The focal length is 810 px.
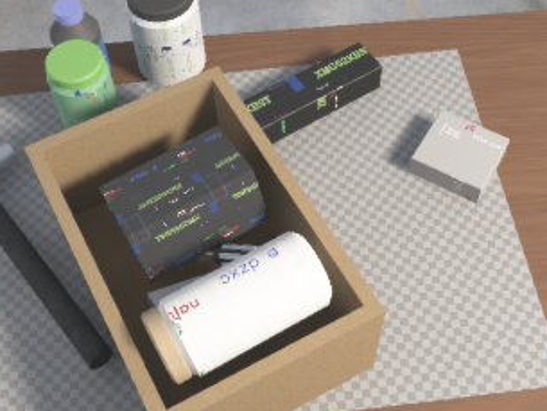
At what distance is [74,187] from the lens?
80.5 centimetres

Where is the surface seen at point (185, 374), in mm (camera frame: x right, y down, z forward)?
(-68, 130, 629)

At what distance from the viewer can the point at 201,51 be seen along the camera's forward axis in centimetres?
92.1

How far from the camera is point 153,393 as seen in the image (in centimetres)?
61.8

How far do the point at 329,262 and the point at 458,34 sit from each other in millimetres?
416

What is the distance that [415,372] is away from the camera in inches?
29.45

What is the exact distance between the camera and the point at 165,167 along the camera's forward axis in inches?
28.87

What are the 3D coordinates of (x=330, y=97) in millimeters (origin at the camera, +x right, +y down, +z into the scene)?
(63, -118, 885)

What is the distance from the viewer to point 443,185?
2.784ft

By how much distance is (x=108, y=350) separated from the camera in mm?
743

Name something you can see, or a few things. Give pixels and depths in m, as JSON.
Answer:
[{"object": "box", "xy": [314, 92], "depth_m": 0.878}, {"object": "hammer", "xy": [17, 246], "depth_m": 0.798}, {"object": "jar", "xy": [79, 81], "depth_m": 0.808}]

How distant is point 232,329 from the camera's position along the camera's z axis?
2.050 feet

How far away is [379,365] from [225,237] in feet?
0.61
